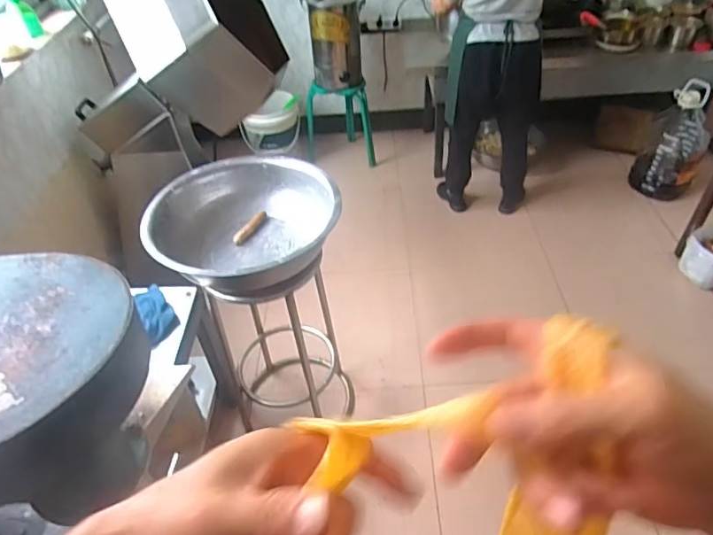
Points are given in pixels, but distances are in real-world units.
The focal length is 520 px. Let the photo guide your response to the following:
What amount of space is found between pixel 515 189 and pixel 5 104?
200.6 centimetres

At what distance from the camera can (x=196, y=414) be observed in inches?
62.82

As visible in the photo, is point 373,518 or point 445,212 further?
point 445,212

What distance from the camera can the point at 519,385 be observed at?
0.253m

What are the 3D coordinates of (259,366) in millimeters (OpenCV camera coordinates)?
(-337, 348, 1847)

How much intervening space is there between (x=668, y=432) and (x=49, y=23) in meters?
2.195

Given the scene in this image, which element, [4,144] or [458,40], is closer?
[4,144]

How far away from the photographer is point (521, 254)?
7.773 feet

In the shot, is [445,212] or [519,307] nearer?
[519,307]

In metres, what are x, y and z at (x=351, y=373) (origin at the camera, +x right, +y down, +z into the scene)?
(-0.016, 0.375, 1.840)

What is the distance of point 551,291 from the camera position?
218.9 cm

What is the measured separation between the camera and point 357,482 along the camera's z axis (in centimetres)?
144.7

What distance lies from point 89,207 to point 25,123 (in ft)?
1.244

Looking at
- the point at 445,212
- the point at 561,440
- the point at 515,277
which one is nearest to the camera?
the point at 561,440

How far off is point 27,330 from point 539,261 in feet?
7.015

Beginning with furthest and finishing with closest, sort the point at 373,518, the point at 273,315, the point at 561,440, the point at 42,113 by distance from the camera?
the point at 273,315 > the point at 42,113 > the point at 373,518 > the point at 561,440

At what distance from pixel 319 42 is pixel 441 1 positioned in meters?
0.663

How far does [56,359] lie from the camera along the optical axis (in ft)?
1.593

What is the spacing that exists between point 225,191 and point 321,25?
57.61 inches

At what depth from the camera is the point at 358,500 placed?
4.742ft

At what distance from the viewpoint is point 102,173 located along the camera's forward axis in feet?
6.371

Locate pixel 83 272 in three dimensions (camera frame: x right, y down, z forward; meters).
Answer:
(-0.300, 0.005, 0.589)

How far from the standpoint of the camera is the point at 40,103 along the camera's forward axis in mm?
1663
